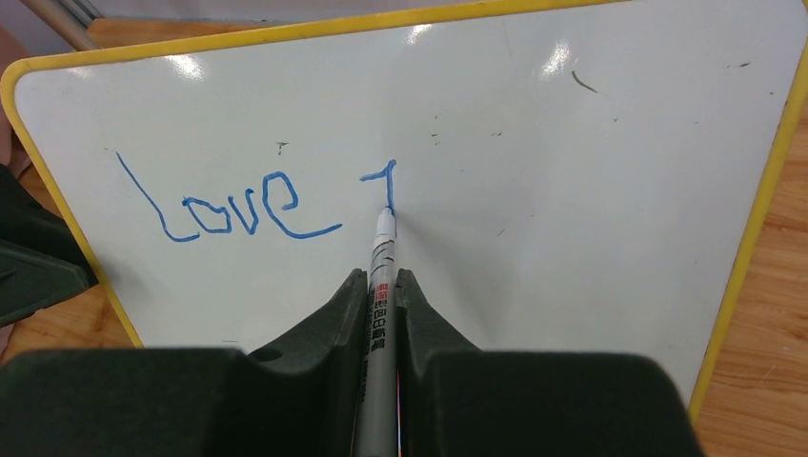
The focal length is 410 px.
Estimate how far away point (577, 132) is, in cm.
17.0
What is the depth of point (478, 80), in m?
0.166
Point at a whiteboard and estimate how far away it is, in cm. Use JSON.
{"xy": [576, 178], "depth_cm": 17.8}
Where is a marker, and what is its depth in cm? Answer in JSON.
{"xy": [374, 433], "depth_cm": 8.2}
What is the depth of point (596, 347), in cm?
21.8
